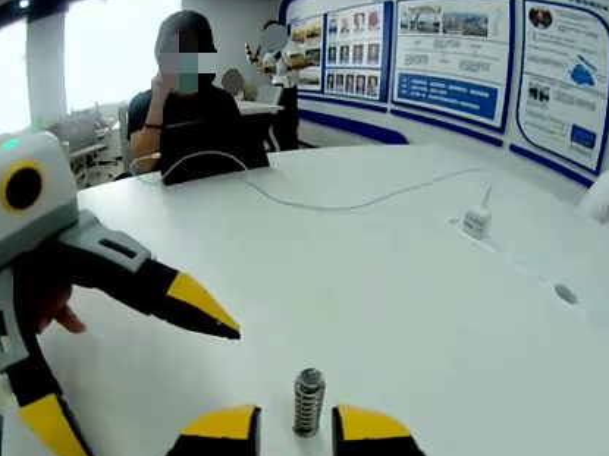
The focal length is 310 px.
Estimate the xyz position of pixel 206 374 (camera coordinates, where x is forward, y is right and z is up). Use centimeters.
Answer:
(19.8, -7.2, -10.5)

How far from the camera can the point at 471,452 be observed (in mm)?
140

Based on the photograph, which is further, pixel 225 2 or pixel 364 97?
pixel 225 2

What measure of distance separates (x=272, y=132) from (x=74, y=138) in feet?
9.168

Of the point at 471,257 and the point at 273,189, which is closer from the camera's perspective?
the point at 471,257

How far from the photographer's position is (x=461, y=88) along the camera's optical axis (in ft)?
6.669

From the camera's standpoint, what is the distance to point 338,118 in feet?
11.725

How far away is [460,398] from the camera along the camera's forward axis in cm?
18.1

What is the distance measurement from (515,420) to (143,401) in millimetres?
275

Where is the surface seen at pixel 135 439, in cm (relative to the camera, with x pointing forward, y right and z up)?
(14.1, -10.9, -13.2)

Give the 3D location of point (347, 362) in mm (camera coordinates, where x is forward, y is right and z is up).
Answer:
(215, 33, -101)

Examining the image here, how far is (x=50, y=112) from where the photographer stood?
2985mm

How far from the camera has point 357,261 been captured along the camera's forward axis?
34.1 centimetres

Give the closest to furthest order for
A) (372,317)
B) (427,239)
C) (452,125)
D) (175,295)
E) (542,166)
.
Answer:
(175,295)
(372,317)
(427,239)
(542,166)
(452,125)

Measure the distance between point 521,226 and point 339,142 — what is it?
3.354m

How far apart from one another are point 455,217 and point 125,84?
4532 mm

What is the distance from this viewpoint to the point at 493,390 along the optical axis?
0.183 meters

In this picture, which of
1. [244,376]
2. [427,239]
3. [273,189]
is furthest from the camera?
[273,189]

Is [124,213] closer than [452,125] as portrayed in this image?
Yes

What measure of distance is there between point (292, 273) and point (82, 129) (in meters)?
4.130

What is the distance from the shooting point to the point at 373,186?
1.872ft

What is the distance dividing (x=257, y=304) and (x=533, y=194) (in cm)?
81.3

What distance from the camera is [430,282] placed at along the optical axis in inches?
12.22
